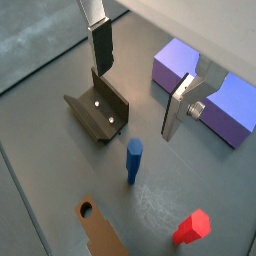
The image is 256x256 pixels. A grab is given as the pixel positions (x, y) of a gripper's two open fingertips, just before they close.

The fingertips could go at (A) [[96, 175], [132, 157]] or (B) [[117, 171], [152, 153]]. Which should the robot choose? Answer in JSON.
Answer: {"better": "B", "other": "finger_hits_object"}

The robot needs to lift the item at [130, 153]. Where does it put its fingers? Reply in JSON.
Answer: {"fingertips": [[120, 157], [148, 161]]}

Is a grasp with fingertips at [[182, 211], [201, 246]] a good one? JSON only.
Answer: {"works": true}

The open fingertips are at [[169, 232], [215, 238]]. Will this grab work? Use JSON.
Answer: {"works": true}

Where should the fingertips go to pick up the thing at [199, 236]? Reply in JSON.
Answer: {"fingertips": [[182, 207], [201, 252]]}

